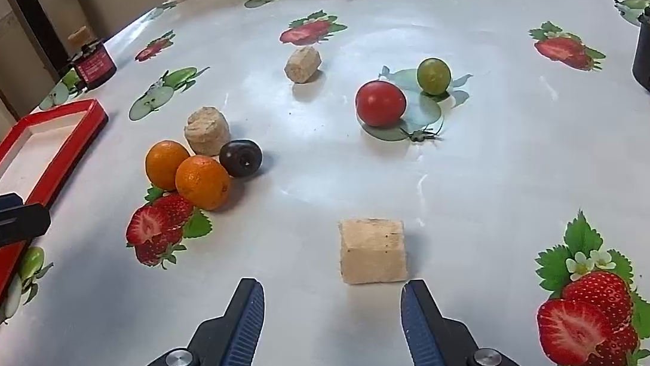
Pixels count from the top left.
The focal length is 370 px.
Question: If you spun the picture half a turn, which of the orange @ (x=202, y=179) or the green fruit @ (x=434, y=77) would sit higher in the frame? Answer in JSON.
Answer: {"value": "the orange"}

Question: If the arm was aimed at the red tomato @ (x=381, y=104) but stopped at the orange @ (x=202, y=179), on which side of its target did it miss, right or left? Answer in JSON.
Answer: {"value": "left"}

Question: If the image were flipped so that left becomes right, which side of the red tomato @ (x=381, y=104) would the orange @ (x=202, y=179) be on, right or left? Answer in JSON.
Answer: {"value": "right"}

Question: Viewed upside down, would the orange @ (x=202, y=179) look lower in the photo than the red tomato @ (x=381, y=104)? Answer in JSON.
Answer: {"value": "no"}

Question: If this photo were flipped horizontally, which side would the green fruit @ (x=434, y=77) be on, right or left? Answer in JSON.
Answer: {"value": "left"}

